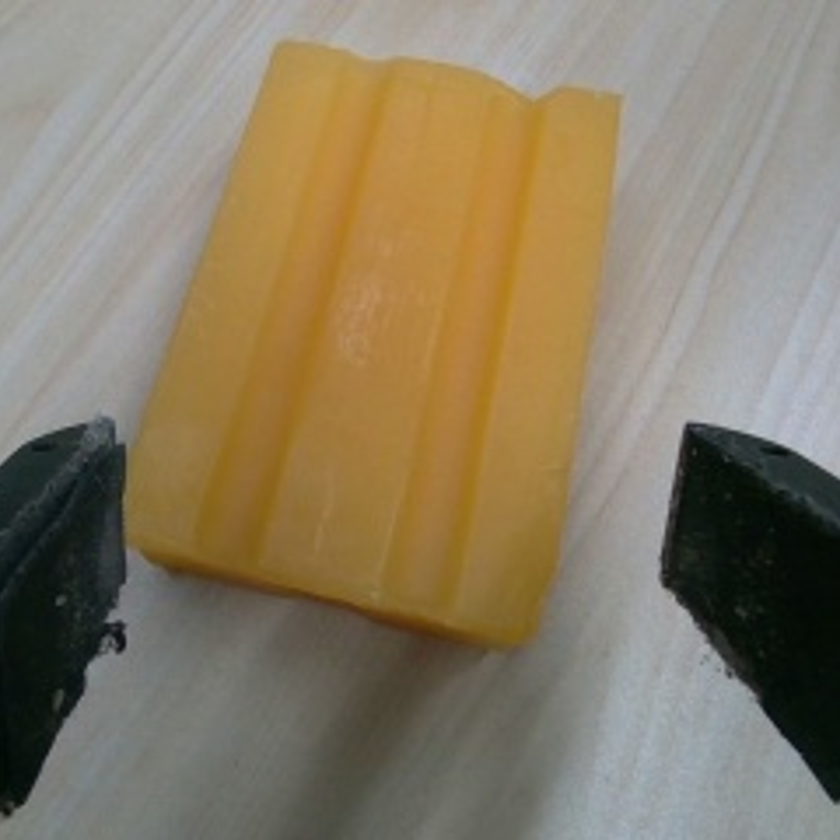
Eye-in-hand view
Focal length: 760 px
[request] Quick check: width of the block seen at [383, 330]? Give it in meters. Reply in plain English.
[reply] In reality, the block seen at [383, 330] is 0.069 meters wide.
